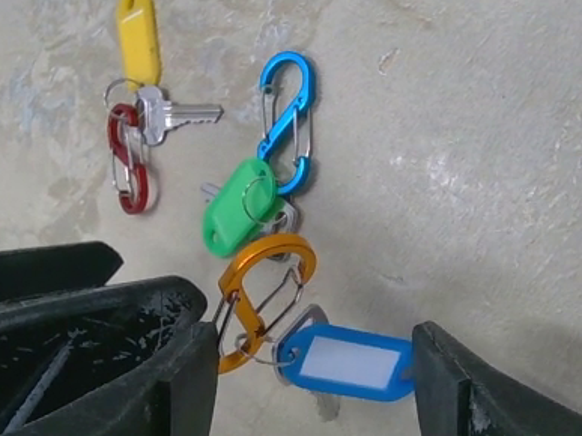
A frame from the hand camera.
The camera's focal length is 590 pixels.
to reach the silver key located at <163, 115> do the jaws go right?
no
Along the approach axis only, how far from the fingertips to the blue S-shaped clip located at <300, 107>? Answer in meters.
0.095 m
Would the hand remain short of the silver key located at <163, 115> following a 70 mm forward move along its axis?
yes
